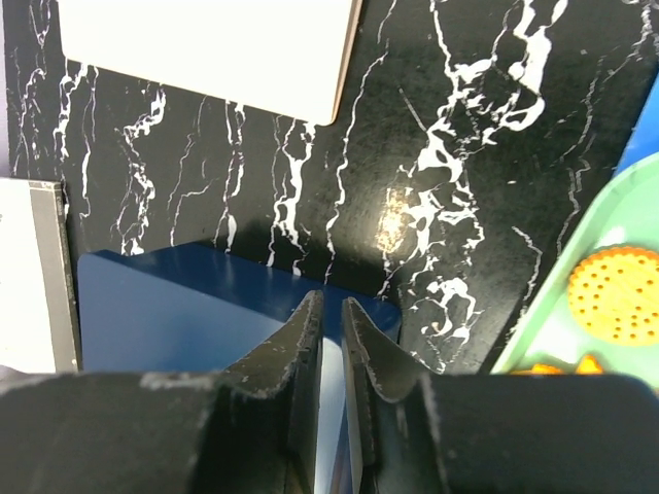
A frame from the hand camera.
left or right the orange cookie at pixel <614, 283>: right
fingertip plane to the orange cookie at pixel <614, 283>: 3 centimetres
